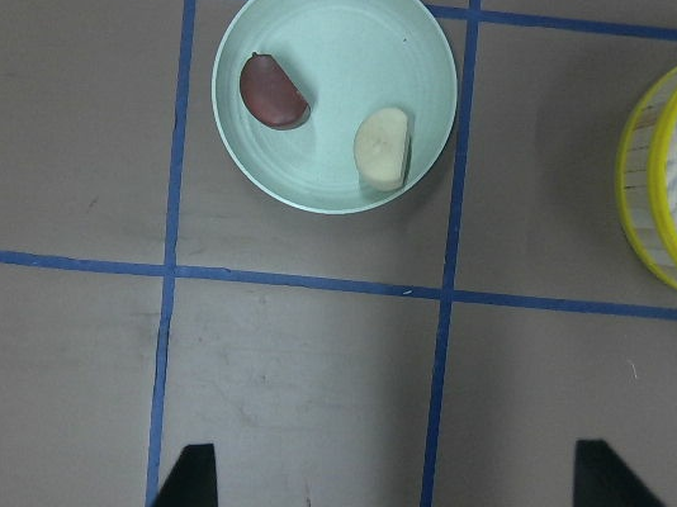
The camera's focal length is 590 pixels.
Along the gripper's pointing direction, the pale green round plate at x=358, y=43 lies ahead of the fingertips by 35.0 centimetres.
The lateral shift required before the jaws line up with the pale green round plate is 0.2 centimetres left.
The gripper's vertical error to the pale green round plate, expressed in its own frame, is 19.0 centimetres up.
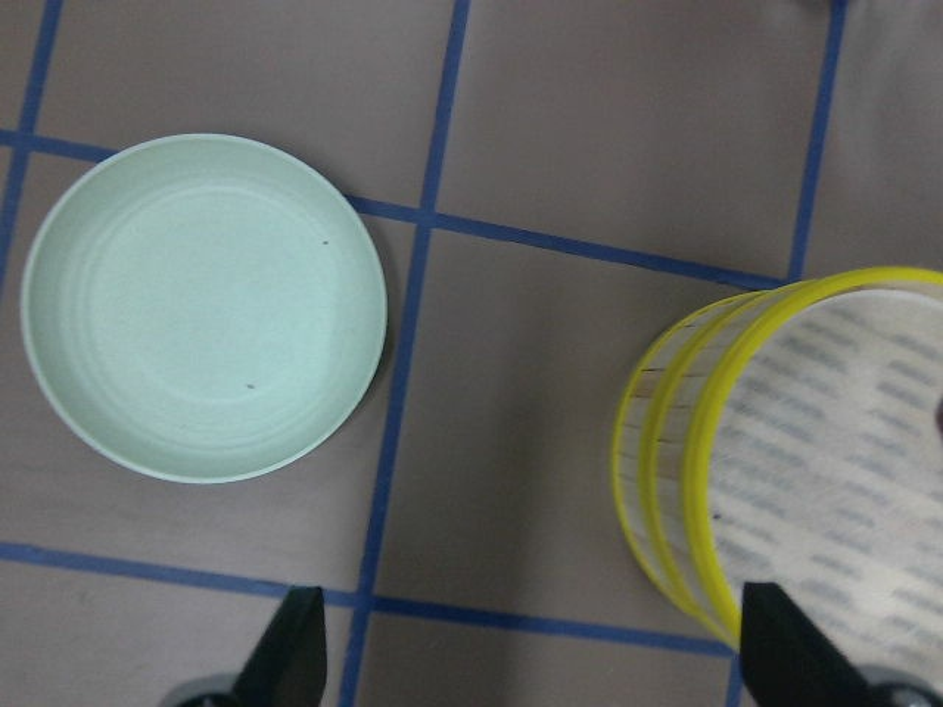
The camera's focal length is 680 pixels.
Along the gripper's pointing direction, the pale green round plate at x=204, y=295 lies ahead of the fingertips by 25.7 centimetres.
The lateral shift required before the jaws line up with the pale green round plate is 17.5 centimetres left.
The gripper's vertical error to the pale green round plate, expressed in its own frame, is 6.7 centimetres up.
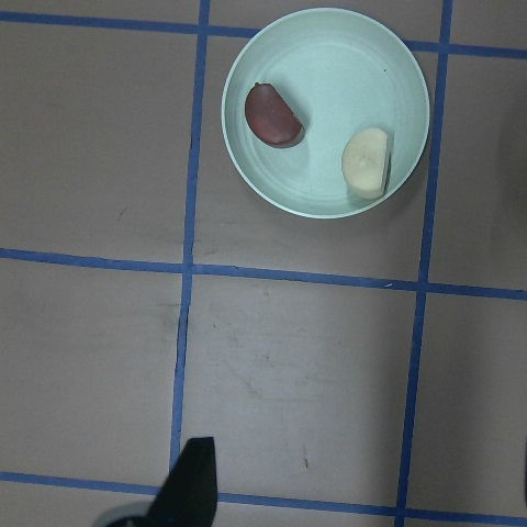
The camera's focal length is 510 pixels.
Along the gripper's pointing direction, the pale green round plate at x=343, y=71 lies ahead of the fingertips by 37.1 centimetres.
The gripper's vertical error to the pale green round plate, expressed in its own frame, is 21.3 centimetres up.
